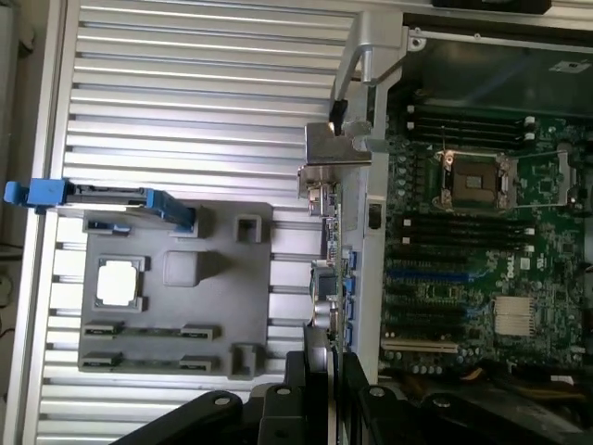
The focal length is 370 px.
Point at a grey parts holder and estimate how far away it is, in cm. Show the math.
Position in the image: (180, 308)
Opposite edges: (85, 283), (268, 292)
Size in pixels = √((268 - 85)² + (292 - 283)²) = 183 px
Actual size ≈ 21.7 cm
Depth = focal length · actual size / size in pixels = 370 · 21.7 / 183 = 43.9 cm
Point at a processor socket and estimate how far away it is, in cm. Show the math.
Position in the image: (476, 184)
Opposite edges: (442, 179), (514, 184)
Size in pixels = √((514 - 442)² + (184 - 179)²) = 72 px
Actual size ≈ 8.5 cm
Depth = focal length · actual size / size in pixels = 370 · 8.5 / 72 = 43.7 cm
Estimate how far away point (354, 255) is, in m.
0.30
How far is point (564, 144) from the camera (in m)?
0.44
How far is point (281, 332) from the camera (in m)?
0.44
